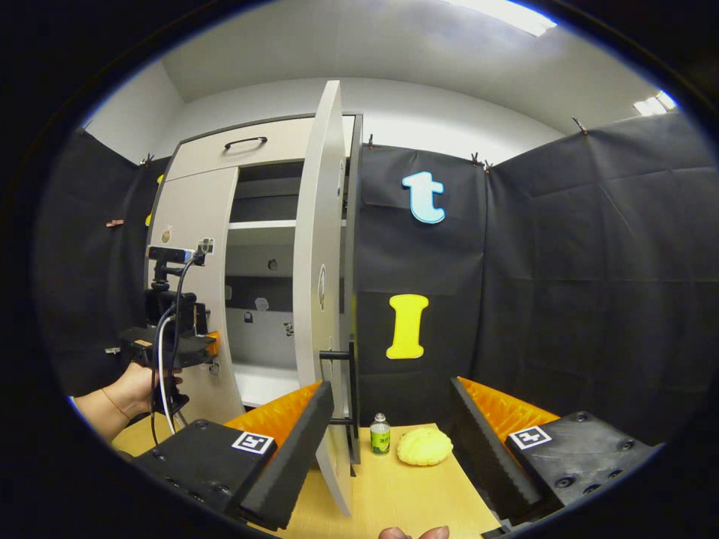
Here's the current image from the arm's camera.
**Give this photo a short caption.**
Gripper facing an open cabinet

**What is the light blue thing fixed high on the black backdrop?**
It is a decorative letter "t".

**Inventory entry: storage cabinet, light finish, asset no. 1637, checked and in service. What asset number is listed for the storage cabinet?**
Asset no. 1637

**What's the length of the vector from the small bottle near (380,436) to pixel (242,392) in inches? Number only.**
17.9

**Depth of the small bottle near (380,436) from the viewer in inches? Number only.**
20.8

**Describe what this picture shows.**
A fisheye view past two gripper jaws shows a pale cabinet with an open door, a small bottle and a yellow shell-shaped item on a light wood surface, black sheeting behind, and a hand holding a device at the left.

